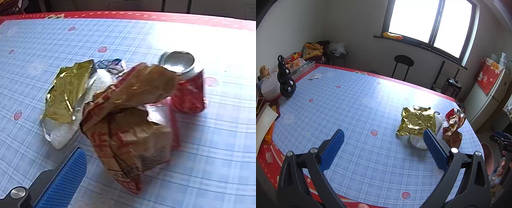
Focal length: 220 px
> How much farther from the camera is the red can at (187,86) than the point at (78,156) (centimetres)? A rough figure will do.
about 16 cm
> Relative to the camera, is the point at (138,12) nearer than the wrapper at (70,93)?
no
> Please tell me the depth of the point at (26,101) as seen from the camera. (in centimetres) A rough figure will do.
about 47 cm
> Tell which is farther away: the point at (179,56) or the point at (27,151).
the point at (27,151)
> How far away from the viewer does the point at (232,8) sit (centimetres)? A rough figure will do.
about 120 cm
